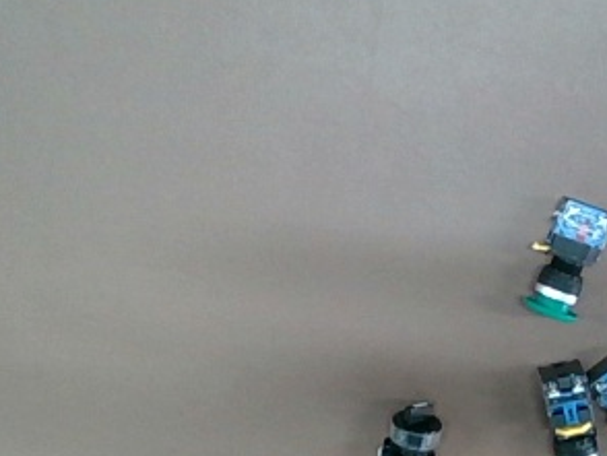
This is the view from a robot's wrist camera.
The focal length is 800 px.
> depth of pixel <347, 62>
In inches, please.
20.9
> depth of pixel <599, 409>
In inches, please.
20.8
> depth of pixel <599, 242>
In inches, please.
19.3
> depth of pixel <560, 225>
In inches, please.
19.5
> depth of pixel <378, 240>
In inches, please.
21.4
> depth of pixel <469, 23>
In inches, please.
20.2
